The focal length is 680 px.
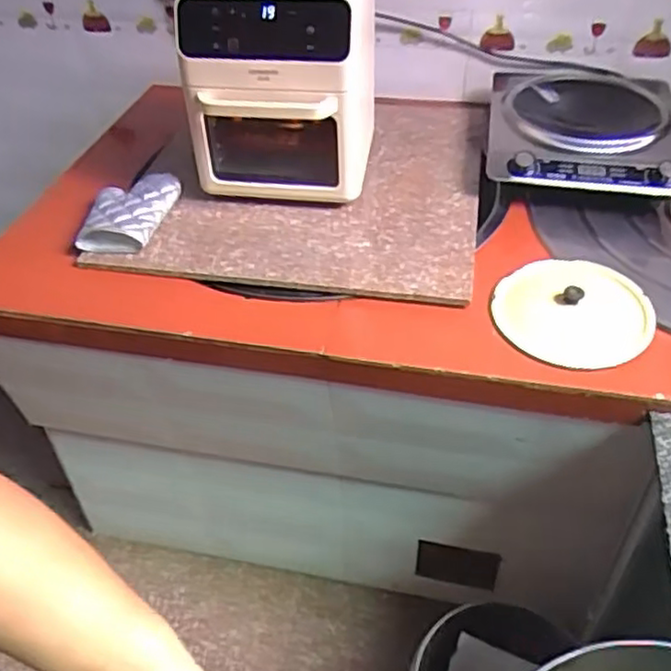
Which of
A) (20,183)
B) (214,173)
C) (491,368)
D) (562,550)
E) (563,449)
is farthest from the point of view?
(20,183)

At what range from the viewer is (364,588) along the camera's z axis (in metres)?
1.453

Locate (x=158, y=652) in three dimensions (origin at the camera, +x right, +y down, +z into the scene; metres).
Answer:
(-0.110, 0.197, 0.438)

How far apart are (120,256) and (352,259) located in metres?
0.355

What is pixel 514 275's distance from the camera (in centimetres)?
97.2

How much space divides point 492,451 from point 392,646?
1.875 feet

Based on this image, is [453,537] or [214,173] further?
[453,537]

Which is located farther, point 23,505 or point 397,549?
point 397,549

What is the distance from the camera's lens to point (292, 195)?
110.0 cm

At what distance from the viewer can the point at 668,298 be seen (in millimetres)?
969

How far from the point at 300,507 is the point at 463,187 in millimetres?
675

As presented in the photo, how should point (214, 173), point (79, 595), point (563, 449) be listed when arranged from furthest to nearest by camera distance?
1. point (214, 173)
2. point (563, 449)
3. point (79, 595)

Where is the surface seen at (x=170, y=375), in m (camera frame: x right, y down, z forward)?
(-0.247, 0.059, 1.025)

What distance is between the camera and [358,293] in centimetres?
97.9

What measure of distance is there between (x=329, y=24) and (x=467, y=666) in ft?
3.224

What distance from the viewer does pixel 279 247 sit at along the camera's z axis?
1.053m

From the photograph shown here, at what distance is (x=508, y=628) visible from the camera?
1090 millimetres

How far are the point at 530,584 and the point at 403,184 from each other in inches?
30.35

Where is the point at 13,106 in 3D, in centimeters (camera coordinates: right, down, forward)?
(-79.0, -56.2, 163.4)

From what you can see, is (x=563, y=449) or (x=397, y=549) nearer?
(x=563, y=449)

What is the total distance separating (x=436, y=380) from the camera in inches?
35.53

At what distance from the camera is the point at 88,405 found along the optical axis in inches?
45.23

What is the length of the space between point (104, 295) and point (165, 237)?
63.4 cm
